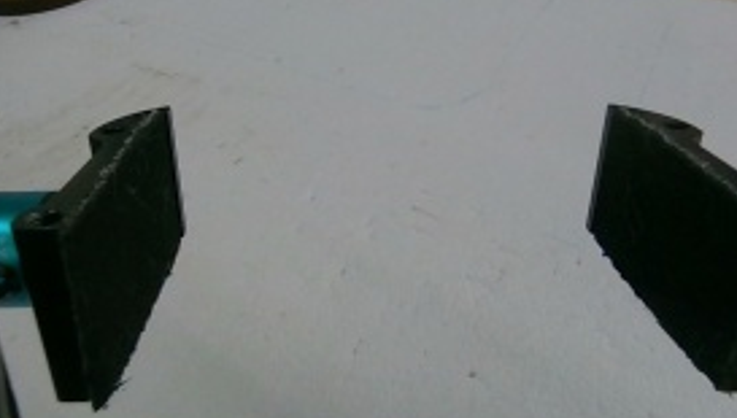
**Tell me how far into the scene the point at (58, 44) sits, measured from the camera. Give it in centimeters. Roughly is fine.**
About 34 cm.

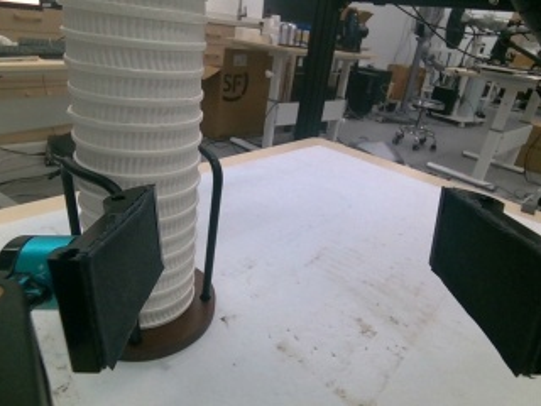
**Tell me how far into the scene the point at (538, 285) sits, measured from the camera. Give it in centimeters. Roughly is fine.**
About 7 cm.

